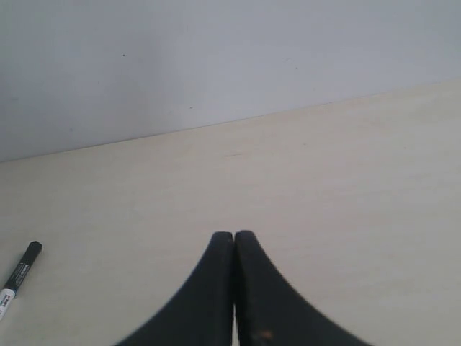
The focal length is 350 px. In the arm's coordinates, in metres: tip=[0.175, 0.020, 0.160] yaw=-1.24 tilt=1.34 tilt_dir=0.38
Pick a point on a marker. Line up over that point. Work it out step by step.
Marker: at (11, 286)
Spot straight below the gripper: below the picture
Gap right in the picture ≈ -0.275 m
Gap up in the picture ≈ 0.163 m
Picture right, in the arm's axes = (cos(yaw), sin(yaw)) = (cos(-1.24), sin(-1.24)) = (0.325, -0.946)
Picture up, in the arm's axes = (-sin(yaw), cos(yaw)) = (0.946, 0.325)
Move = gap right × picture right + gap up × picture up = -0.275 × (0.325, -0.946) + 0.163 × (0.946, 0.325) = (0.065, 0.313) m
New position = tip + move = (0.175, 0.020) + (0.065, 0.313) = (0.240, 0.333) m
Distance to move = √(0.065² + 0.313²) = 0.320 m
Lined up before moving (within 0.02 m)? 0.320 ≥ 0.02, so no
